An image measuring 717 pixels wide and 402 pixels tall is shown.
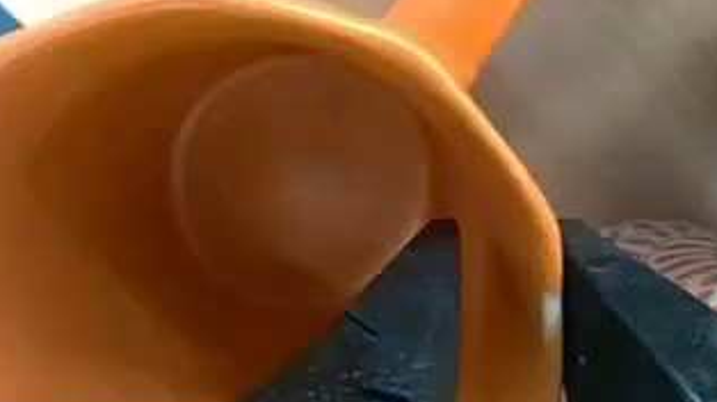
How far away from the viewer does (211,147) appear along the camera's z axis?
0.15m

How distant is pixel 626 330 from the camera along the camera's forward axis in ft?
0.23

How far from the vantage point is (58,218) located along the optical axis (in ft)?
0.37

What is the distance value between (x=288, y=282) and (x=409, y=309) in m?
0.08

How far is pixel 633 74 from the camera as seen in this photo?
176mm

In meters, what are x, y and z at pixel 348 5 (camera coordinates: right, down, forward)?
(-0.002, -0.047, 0.175)

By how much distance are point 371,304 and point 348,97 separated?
0.245 feet

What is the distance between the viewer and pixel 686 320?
7.0 cm

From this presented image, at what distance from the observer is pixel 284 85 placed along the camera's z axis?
0.15 m

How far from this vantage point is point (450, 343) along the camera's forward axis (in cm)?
8.4

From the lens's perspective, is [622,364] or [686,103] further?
[686,103]

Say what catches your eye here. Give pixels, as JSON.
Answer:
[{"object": "orange-brown ceramic mug", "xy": [183, 215]}]

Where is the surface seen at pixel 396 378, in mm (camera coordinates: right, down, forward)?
(3, 15, 64)

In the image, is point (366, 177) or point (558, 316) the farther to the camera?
point (366, 177)

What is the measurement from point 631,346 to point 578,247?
0.94 inches

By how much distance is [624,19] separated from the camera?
0.566 feet

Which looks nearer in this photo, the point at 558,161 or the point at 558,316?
the point at 558,316

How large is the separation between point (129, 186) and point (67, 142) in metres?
0.02
